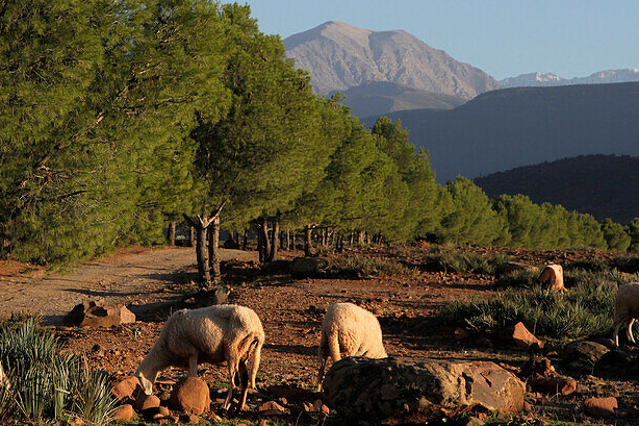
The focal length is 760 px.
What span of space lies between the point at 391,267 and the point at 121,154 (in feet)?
49.6

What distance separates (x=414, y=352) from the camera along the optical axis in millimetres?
12492

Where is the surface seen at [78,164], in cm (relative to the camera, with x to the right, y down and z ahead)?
(-399, -81, 1222)

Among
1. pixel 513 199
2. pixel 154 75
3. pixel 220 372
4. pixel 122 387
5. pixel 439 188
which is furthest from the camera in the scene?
pixel 513 199

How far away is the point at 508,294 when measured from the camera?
1745 cm

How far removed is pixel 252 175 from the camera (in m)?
22.6

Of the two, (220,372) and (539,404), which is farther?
(220,372)

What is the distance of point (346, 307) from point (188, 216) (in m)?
13.8

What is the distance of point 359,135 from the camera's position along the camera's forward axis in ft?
121

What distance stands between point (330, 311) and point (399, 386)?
2.82m

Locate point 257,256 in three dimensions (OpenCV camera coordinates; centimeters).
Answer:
(-349, 242, 4229)

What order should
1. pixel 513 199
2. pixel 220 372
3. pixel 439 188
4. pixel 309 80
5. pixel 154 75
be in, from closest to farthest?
pixel 220 372 → pixel 154 75 → pixel 309 80 → pixel 439 188 → pixel 513 199

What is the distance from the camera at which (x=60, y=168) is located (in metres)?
12.3

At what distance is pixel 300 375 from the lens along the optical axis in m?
10.4

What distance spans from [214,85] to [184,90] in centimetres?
204

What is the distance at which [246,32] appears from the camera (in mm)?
23797

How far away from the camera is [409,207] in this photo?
50.7 metres

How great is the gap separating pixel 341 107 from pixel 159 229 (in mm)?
18444

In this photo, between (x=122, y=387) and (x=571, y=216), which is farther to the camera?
(x=571, y=216)

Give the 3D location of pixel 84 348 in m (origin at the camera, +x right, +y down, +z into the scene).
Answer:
(-3.64, 2.09, 11.60)

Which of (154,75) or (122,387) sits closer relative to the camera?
(122,387)

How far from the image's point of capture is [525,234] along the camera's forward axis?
213 ft

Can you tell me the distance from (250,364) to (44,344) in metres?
2.44
